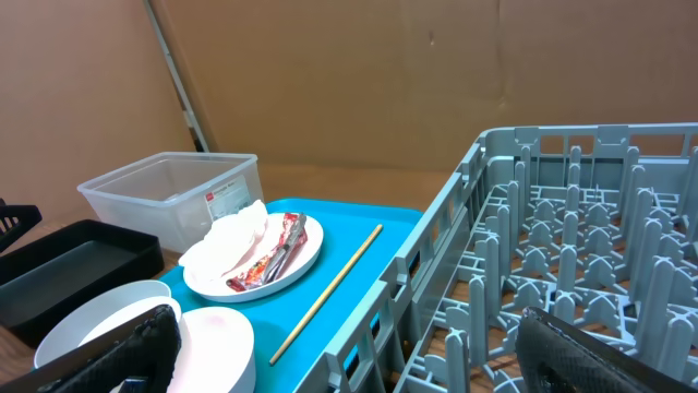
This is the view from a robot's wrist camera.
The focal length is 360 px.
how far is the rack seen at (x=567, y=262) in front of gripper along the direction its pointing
In the gripper's forward direction, the gap from the tips to the rack seen at (x=567, y=262) measures 19.9 centimetres.
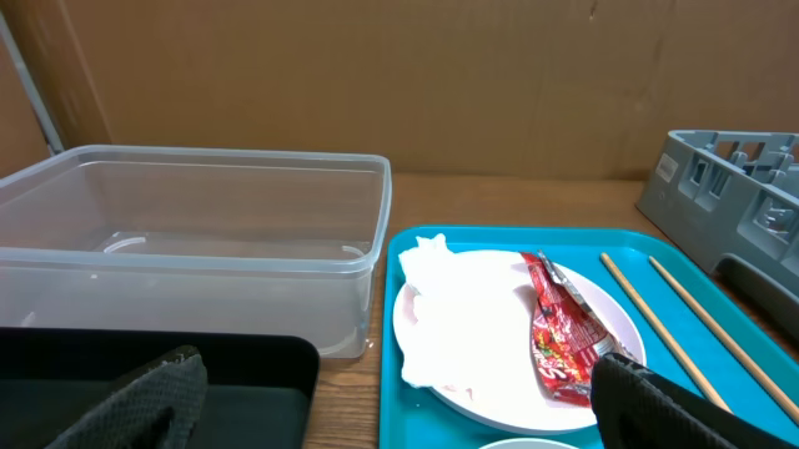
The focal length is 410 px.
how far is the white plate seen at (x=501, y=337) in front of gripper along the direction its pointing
In the gripper's forward direction, the gap from the tips to the white plate seen at (x=501, y=337) measures 17.8 centimetres.
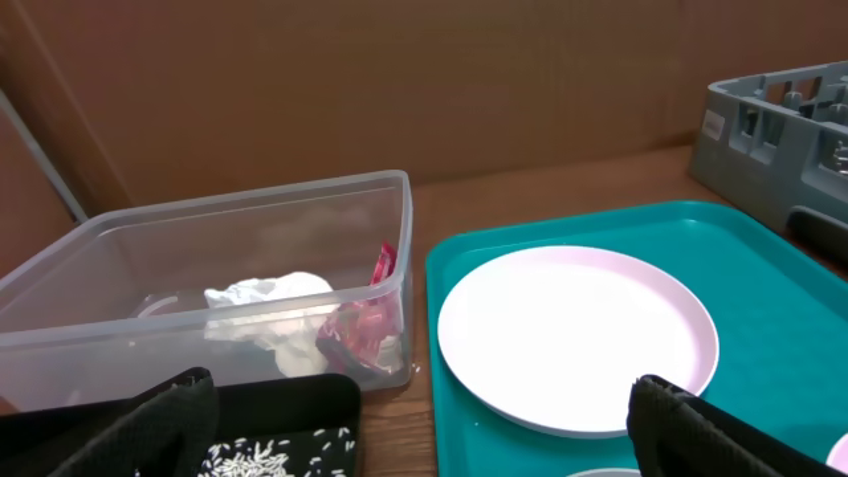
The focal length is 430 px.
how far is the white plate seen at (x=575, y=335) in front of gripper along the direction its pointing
In the gripper's forward direction, the gap from the tips to the white plate seen at (x=575, y=335) measures 18.2 centimetres.
